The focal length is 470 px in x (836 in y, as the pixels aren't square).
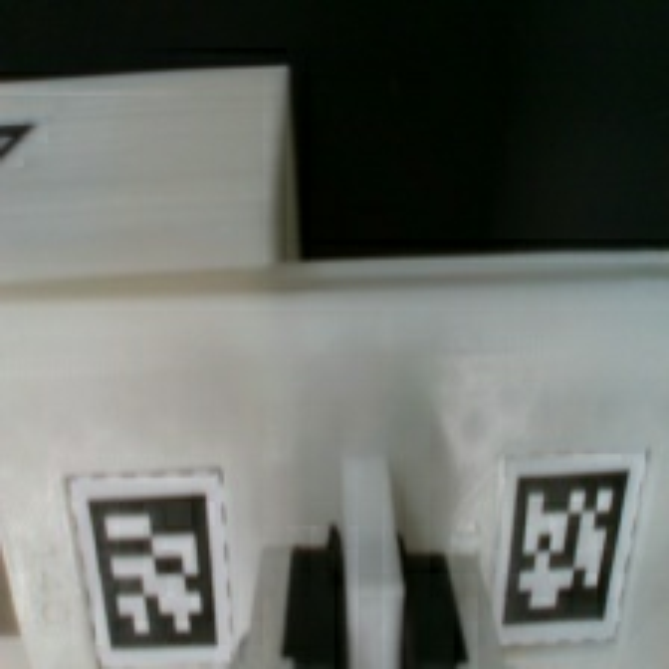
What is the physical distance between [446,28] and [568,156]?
4.0 cm

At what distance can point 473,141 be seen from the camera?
0.412 feet

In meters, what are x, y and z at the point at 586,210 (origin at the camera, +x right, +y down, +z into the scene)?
(0.068, -0.018, 0.131)

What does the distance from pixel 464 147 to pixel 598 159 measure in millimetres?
36

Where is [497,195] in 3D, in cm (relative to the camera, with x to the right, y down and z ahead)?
(4.3, -2.1, 13.0)

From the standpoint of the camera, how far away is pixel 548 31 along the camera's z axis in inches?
4.68

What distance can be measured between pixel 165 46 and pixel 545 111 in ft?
0.318

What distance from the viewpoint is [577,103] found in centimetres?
12.3

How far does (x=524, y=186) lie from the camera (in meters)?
0.129

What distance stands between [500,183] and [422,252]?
0.023 metres

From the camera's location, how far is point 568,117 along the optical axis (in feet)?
0.408

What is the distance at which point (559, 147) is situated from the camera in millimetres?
126

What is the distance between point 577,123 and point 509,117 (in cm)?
1.8

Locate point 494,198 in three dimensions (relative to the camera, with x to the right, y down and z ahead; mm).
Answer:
(43, -20, 130)

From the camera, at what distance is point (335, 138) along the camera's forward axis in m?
0.124

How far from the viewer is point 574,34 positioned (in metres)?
0.119

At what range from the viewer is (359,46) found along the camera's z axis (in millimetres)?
118
